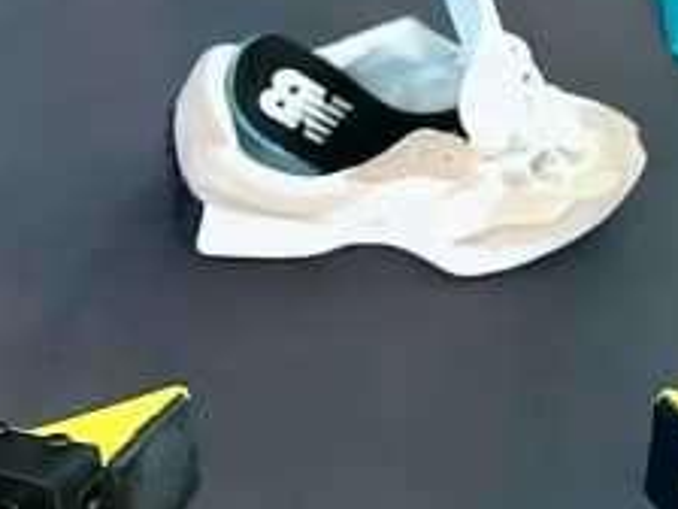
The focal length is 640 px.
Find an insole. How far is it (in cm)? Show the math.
Pixel: (304, 107)
Edge pixels: (316, 172), (354, 83)
Apparent span = √((354 - 316)² + (172 - 83)²) = 97 px
Real span ≈ 5.2 cm
Depth = focal length · real span / apparent span = 640 · 5.2 / 97 = 34.3 cm
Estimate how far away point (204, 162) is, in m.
0.300
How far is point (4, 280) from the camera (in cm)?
31.6
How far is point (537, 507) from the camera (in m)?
0.327
